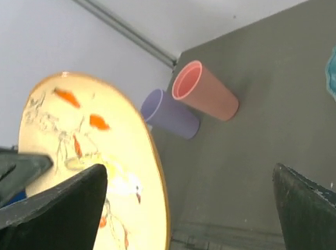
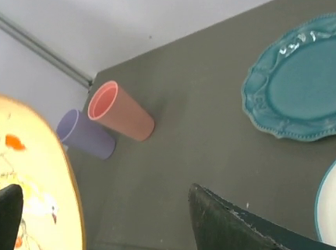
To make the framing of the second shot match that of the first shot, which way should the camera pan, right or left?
Left
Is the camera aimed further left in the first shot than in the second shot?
Yes
